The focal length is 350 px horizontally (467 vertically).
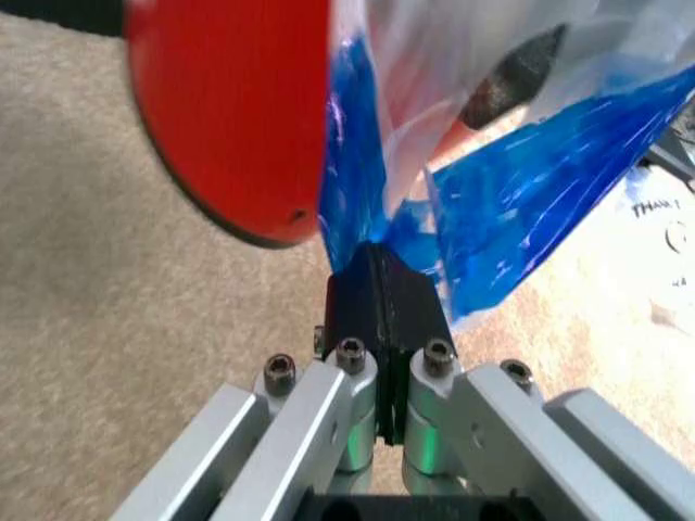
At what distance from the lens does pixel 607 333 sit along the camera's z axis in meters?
0.613

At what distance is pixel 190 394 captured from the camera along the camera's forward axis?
30.9 centimetres

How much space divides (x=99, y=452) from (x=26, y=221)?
0.173m

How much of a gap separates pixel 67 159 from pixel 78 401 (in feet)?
0.625

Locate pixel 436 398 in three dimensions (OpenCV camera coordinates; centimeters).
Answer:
(2.3, 2.5, 8.8)

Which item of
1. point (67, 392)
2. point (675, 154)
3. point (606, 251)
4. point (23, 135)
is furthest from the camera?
point (675, 154)

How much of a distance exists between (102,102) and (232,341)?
0.836 ft

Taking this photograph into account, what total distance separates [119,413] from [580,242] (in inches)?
31.72

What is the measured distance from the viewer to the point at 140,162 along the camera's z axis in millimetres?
380

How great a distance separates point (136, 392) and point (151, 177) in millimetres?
176

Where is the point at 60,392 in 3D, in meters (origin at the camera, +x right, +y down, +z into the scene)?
(-0.219, 0.074, 0.271)

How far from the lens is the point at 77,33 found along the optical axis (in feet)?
1.373

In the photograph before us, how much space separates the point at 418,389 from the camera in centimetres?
9.1

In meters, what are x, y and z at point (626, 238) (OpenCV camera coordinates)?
(0.636, -0.044, 0.787)

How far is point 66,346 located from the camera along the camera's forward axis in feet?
0.935

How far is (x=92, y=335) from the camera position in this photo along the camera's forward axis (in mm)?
296

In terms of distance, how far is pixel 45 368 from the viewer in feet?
0.897

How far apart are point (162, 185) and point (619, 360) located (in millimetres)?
722

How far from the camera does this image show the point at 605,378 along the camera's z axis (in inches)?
21.93

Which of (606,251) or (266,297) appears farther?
(606,251)

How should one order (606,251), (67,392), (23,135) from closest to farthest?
(67,392), (23,135), (606,251)

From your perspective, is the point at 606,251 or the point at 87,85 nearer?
the point at 87,85

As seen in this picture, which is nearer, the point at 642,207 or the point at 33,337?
the point at 33,337
